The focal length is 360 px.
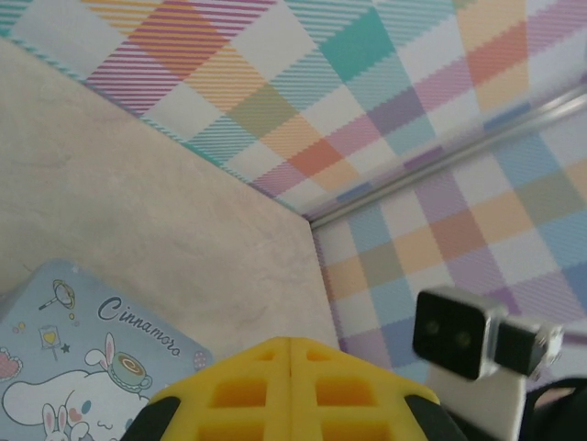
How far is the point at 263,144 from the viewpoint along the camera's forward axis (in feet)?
2.15

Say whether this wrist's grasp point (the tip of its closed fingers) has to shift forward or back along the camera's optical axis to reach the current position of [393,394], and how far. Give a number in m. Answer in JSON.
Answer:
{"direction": "back", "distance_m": 0.030}

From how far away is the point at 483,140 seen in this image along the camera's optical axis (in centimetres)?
75.0

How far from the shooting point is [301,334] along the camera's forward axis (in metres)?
0.64

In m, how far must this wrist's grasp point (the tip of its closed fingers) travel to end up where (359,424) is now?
0.04

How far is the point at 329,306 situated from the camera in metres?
0.79

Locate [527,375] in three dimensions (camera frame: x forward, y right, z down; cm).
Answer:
(17.2, 11.6, 7.4)

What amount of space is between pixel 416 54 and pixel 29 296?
572 mm

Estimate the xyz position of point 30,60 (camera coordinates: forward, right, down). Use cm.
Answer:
(40.0, -28.9, -18.1)

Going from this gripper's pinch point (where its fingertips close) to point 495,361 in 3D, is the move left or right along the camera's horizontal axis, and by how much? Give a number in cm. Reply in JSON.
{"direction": "right", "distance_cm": 10.5}

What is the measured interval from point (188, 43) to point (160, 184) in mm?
186

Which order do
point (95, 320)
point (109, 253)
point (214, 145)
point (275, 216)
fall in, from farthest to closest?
point (275, 216) → point (214, 145) → point (109, 253) → point (95, 320)

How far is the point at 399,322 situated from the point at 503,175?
1.218 ft

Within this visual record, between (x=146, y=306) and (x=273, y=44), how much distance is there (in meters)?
0.37

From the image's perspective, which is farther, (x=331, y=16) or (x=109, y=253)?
(x=331, y=16)

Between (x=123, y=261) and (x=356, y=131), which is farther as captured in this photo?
(x=356, y=131)

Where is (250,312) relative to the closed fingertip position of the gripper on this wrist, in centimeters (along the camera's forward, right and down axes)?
(45.4, -5.7, 10.3)

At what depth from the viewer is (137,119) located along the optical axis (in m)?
0.51

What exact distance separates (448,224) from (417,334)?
622 millimetres

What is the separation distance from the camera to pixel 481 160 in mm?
767

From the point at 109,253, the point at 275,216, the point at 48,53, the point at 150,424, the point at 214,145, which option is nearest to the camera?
the point at 150,424

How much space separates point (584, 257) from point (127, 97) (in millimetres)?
789

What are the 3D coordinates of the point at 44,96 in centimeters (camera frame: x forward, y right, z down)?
(39.5, -27.0, -13.9)

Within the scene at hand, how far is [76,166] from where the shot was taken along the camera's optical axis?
0.39 m

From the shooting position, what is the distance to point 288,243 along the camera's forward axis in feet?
2.46

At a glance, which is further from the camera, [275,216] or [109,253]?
[275,216]

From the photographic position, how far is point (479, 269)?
708mm
